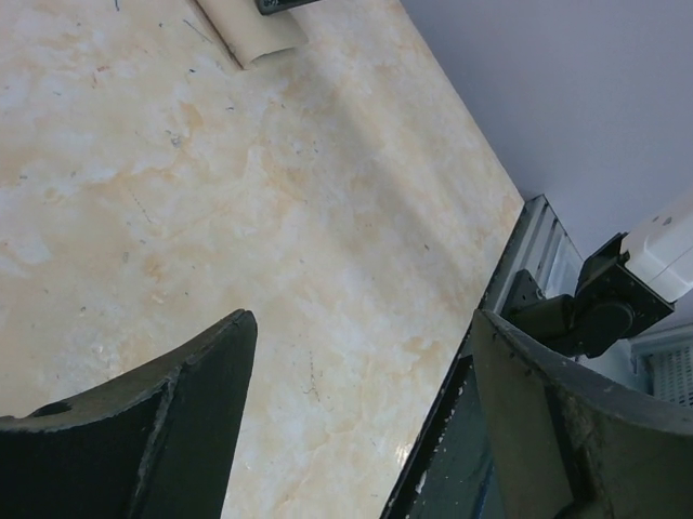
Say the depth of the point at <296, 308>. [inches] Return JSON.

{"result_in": 12.3}

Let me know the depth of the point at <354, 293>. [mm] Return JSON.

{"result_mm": 355}

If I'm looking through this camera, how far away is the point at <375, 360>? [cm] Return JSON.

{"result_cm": 34.5}

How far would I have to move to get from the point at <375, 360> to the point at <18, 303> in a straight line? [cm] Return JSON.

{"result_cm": 22.2}

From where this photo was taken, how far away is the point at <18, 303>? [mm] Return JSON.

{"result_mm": 207}

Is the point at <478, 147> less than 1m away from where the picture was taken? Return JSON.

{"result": true}

